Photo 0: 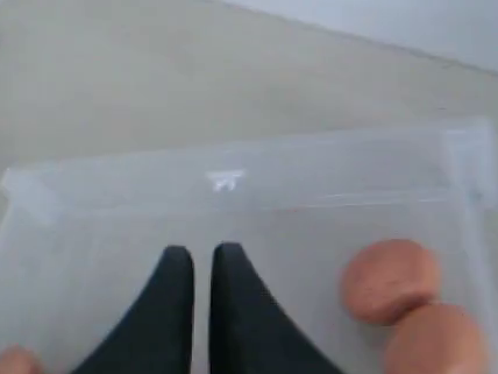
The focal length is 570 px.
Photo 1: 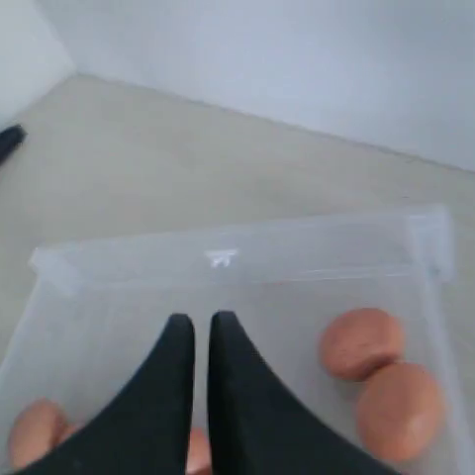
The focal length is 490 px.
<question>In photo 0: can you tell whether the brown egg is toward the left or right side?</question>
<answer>right</answer>
